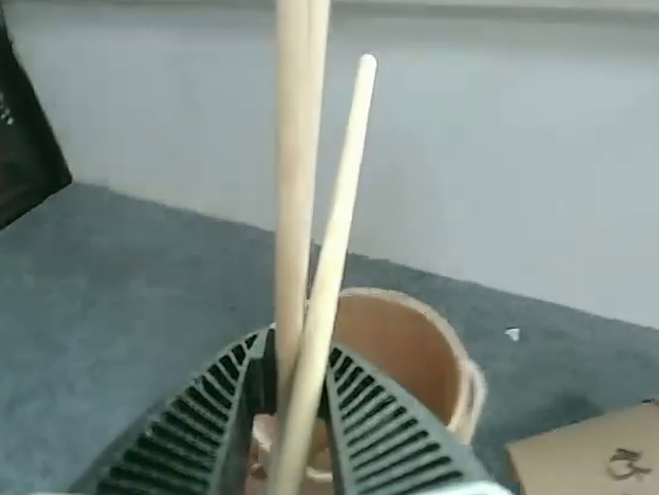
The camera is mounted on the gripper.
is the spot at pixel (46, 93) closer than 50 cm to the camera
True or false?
false
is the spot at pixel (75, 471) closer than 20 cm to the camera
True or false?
false
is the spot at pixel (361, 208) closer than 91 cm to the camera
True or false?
true
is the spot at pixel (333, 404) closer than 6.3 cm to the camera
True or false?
false
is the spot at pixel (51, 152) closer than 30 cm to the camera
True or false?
false
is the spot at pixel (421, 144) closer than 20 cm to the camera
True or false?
false
